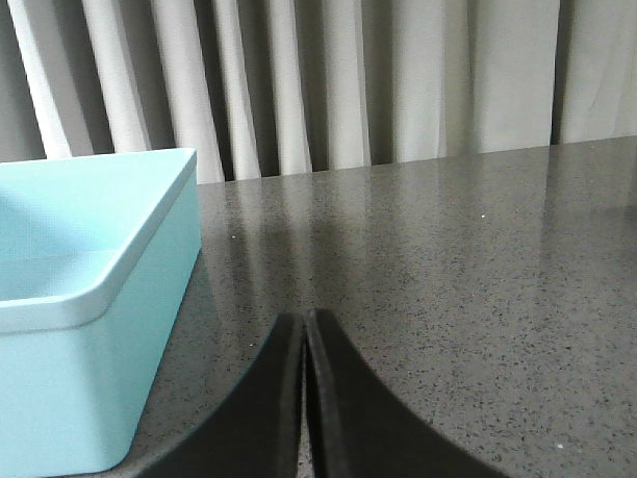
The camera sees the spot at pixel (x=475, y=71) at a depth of 30 inches.
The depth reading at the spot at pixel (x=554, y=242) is 19 inches.
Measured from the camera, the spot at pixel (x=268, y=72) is 29 inches away.
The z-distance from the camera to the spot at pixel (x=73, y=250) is 21 inches.
